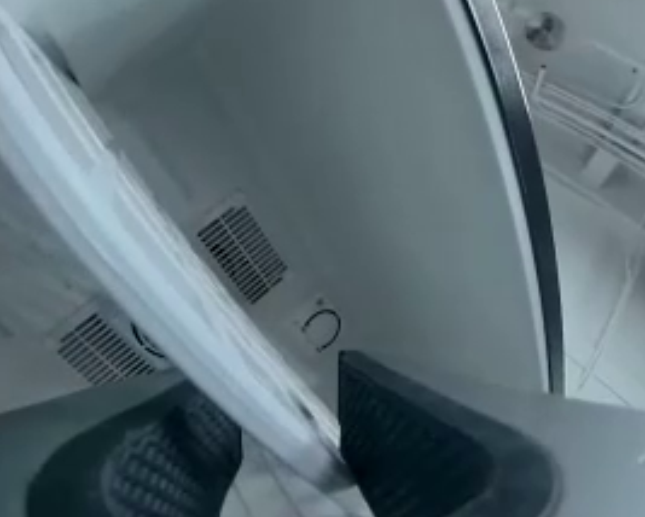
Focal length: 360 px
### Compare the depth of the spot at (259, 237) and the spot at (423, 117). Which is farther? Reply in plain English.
The spot at (259, 237), I'd say.

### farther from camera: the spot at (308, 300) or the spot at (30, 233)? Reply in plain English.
The spot at (308, 300), I'd say.

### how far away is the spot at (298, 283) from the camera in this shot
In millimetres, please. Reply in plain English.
Close to 342 millimeters.

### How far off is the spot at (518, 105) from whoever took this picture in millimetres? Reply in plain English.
126 millimeters.

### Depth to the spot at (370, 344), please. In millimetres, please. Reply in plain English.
About 401 millimeters.

